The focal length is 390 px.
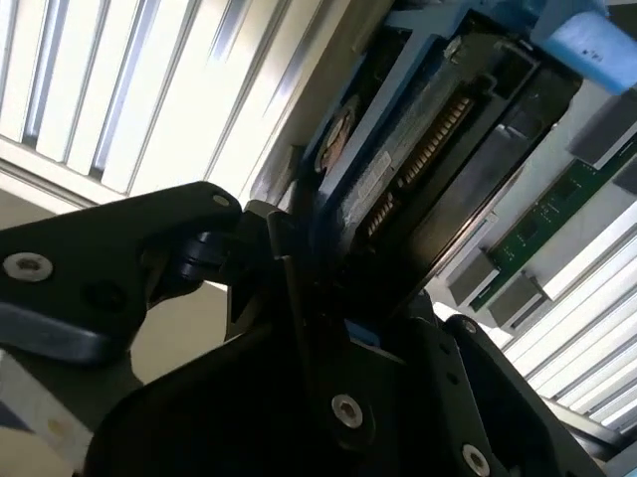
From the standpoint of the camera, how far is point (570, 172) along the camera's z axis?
0.224m

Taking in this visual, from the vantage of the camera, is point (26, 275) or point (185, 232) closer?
point (26, 275)

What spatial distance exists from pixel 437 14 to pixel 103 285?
0.359ft

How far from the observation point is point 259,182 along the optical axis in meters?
0.242

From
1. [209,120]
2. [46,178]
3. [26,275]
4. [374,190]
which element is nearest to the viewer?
[26,275]

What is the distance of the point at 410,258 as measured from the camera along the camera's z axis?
0.329ft

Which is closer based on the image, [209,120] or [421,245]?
[421,245]

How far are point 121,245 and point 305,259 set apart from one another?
0.141 feet

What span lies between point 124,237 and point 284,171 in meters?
0.162

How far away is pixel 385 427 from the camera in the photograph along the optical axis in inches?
2.77

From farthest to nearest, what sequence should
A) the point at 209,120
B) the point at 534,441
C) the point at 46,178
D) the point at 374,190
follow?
the point at 46,178, the point at 209,120, the point at 374,190, the point at 534,441

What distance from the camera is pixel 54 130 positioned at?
23.1 cm

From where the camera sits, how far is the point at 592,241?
0.261m

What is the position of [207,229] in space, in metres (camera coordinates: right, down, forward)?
(-0.027, -0.003, 0.094)

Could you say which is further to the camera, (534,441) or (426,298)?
(426,298)

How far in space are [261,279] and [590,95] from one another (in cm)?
21.3

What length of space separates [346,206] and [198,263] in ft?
0.155

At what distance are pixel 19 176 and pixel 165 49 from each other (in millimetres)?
131

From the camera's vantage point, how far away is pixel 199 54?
0.684ft

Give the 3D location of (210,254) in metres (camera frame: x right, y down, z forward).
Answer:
(-0.027, 0.003, 0.098)

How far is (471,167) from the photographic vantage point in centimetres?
8.9

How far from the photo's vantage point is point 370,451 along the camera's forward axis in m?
0.063

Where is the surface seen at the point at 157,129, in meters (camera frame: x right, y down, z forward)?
(-0.095, -0.066, 0.229)
